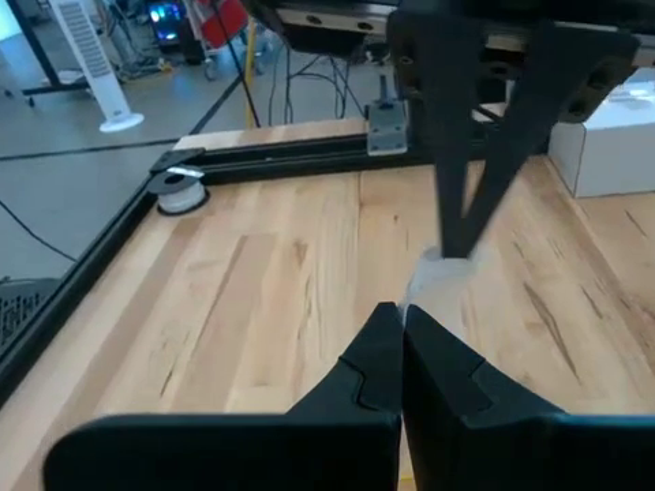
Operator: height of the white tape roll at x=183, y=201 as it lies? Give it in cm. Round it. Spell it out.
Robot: Two centimetres
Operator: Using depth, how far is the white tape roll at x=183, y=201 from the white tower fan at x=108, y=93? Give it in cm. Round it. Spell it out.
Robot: Three hundred thirteen centimetres
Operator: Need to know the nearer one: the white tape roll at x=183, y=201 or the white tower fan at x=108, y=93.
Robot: The white tape roll
